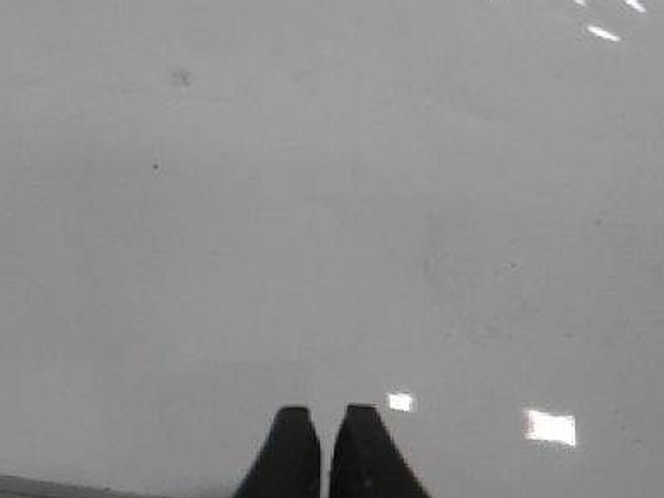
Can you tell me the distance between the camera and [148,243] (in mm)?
164

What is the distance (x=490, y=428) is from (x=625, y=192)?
51 mm

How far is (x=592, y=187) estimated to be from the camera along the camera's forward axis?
161mm

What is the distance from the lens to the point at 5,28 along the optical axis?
16.8 cm

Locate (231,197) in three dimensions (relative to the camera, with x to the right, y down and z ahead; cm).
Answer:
(-2.0, -1.0, 16.4)

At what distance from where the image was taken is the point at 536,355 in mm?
159

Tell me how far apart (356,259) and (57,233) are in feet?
0.192

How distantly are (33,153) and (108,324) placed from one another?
37mm

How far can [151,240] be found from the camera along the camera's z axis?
0.539ft

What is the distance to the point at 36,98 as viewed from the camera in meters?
0.167

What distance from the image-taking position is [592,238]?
0.160 metres

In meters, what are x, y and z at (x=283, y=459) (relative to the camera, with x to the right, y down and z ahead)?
(-0.006, 0.024, 0.096)

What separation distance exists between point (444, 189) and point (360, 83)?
0.087 feet

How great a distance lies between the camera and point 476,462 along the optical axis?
0.158 m

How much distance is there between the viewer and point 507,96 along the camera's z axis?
16.3 centimetres

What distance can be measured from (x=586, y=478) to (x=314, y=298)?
60mm

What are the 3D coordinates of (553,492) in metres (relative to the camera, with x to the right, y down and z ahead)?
(0.041, 0.045, 0.157)
